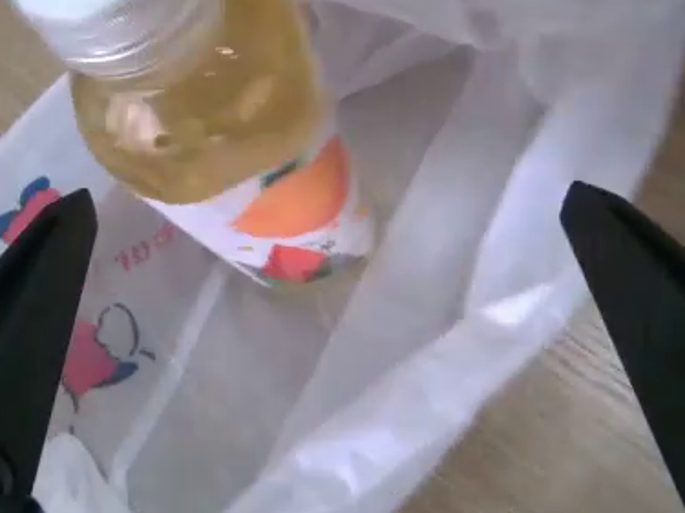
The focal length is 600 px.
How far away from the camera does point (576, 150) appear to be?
0.190m

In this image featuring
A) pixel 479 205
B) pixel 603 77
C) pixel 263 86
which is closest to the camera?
pixel 263 86

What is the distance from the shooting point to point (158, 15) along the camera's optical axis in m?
0.096

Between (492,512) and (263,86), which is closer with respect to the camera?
(263,86)

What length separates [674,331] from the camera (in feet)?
0.301

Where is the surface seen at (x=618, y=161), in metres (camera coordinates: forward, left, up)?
(0.188, -0.082, 0.029)

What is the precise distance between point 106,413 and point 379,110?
18.5cm

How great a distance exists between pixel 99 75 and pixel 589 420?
206mm

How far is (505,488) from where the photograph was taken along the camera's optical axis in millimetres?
230

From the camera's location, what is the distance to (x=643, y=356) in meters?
0.100

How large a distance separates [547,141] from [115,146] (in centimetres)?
13.1

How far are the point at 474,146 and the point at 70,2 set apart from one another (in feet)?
0.627

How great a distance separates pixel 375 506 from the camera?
0.181 metres

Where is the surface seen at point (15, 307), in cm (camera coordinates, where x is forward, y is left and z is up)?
(8.3, 4.8, -0.8)

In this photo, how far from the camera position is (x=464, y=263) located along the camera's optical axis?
0.791 ft

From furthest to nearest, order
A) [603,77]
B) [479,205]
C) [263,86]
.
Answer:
[479,205], [603,77], [263,86]

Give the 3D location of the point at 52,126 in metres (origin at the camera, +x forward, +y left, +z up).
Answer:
(0.192, 0.098, 0.044)

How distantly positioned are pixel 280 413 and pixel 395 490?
7.9cm

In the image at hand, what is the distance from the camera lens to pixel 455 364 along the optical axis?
7.60 inches

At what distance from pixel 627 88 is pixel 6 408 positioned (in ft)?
0.632

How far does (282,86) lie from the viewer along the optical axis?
0.421 feet

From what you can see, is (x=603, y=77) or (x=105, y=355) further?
(x=105, y=355)

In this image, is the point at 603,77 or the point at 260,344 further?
the point at 260,344
